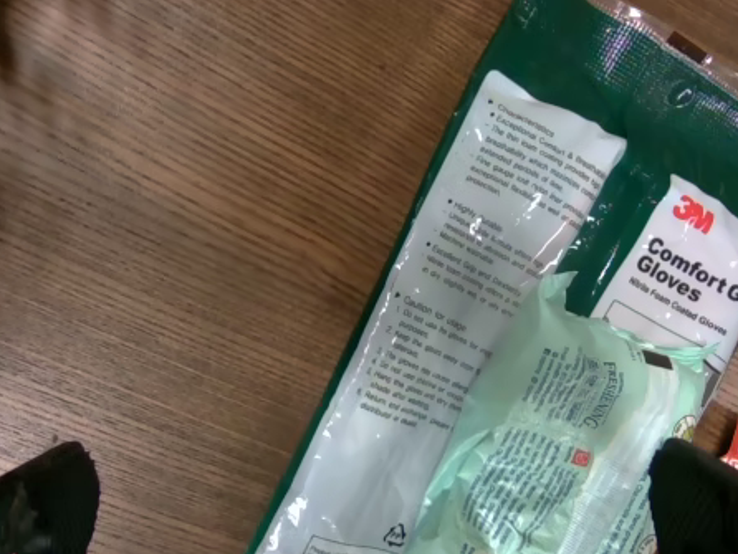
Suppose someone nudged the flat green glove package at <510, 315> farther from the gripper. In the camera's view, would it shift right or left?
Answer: right
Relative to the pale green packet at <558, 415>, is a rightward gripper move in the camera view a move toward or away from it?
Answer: toward
